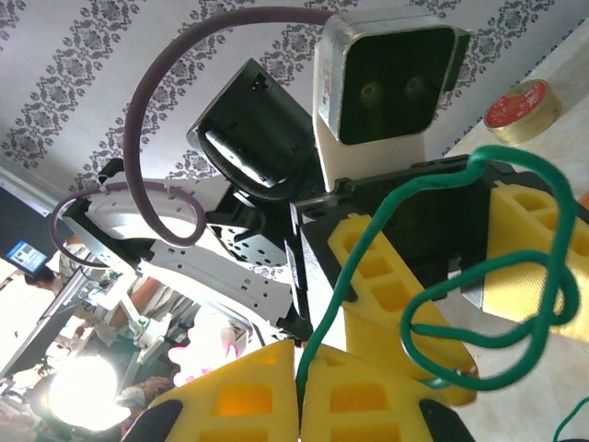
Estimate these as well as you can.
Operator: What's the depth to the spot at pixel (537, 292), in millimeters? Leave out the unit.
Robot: 127
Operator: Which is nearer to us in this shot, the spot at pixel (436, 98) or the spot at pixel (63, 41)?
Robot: spot at pixel (436, 98)
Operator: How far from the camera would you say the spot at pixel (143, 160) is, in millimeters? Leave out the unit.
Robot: 712
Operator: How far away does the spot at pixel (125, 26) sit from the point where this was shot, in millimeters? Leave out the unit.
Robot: 611
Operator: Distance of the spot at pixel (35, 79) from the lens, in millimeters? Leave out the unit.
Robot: 634
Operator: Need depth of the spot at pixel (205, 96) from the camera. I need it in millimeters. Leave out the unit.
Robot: 671
